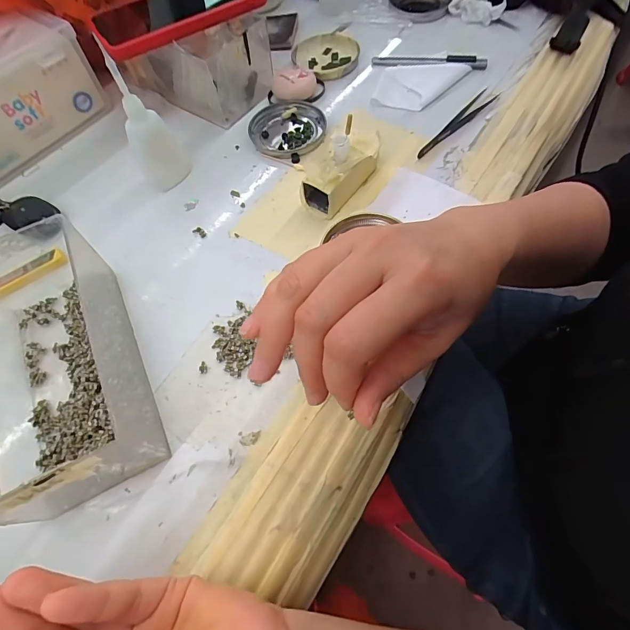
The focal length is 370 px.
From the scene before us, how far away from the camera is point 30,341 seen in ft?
0.986

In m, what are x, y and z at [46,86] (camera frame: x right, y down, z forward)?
(-0.269, -0.229, 0.376)

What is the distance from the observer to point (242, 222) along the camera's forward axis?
343 millimetres

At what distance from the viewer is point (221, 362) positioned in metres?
0.280

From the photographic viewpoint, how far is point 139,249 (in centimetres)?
33.6

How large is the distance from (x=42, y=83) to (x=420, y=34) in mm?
429

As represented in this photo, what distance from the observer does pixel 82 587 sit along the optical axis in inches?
6.21

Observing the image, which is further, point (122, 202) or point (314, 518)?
point (122, 202)

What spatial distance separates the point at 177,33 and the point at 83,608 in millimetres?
429

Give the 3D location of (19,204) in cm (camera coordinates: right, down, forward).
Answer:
(-28.7, -10.7, 36.4)

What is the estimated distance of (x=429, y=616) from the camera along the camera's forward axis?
0.805 meters

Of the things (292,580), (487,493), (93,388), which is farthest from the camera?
(487,493)

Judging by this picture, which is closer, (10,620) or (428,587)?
(10,620)

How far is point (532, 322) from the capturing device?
0.321 metres

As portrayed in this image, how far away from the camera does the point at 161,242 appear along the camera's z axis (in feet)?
1.106

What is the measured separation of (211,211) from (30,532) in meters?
0.274

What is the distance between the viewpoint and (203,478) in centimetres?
24.6

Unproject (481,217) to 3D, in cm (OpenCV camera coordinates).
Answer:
(9.4, -5.5, 21.2)

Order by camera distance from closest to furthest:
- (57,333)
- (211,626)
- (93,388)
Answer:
(211,626) → (93,388) → (57,333)

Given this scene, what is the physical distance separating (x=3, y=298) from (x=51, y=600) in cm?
25.8

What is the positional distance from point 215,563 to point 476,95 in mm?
471

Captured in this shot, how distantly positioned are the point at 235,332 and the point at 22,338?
0.175 meters

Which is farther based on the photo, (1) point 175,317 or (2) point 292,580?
(1) point 175,317
